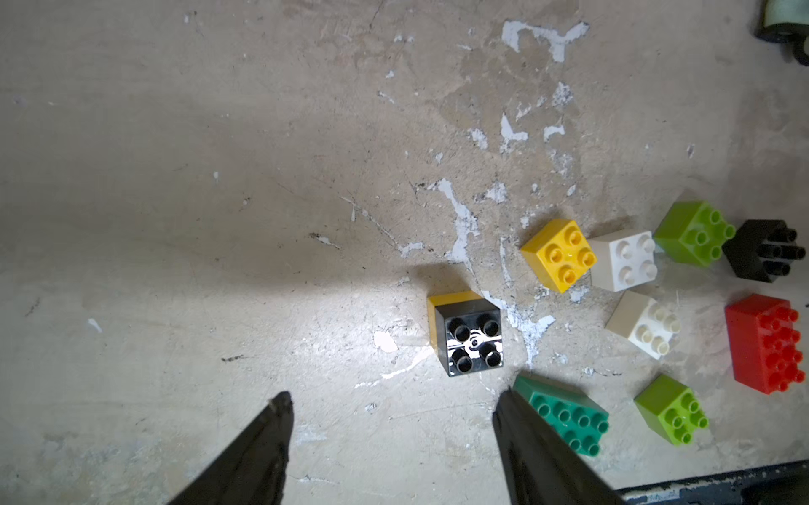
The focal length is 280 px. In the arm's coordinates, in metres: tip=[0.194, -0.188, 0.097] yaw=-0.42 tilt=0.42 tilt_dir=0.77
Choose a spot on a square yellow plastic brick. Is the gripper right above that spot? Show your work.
Square yellow plastic brick: at (557, 253)
Spot straight below the gripper: (378, 319)
Gap right in the picture ≈ 0.110 m
Gap up in the picture ≈ 0.040 m
Picture right, in the arm's axes = (cos(yaw), sin(yaw)) = (cos(-0.42), sin(-0.42)) = (0.913, -0.408)
Picture up, in the arm's axes = (-sin(yaw), cos(yaw)) = (0.408, 0.913)
Move = gap right × picture right + gap up × picture up = 0.110 × (0.913, -0.408) + 0.040 × (0.408, 0.913) = (0.117, -0.008) m
Goal = tip + move = (0.194, -0.188) + (0.117, -0.008) = (0.311, -0.196) m
Length of the move = √(0.117² + (-0.008)²) = 0.117 m
Lined up (within 0.02 m)? 0.117 ≥ 0.02, so no
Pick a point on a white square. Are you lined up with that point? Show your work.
White square: at (641, 321)
Spot straight below the gripper: (378, 319)
Gap right in the picture ≈ 0.178 m
Gap up in the picture ≈ -0.005 m
Picture right, in the arm's axes = (cos(yaw), sin(yaw)) = (cos(-0.42), sin(-0.42)) = (0.913, -0.408)
Picture up, in the arm's axes = (-sin(yaw), cos(yaw)) = (0.408, 0.913)
Move = gap right × picture right + gap up × picture up = 0.178 × (0.913, -0.408) + (-0.005) × (0.408, 0.913) = (0.160, -0.077) m
Goal = tip + move = (0.194, -0.188) + (0.160, -0.077) = (0.354, -0.265) m
Length of the move = √(0.160² + (-0.077)²) = 0.178 m
Lined up (within 0.02 m)? 0.178 ≥ 0.02, so no
